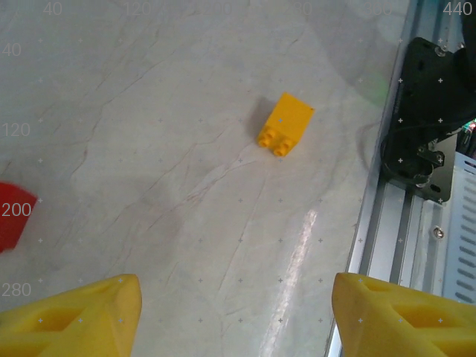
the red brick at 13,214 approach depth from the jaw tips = 4 inches
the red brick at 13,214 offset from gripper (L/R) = left: 6 inches
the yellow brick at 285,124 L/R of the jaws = right
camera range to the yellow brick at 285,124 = 10 inches
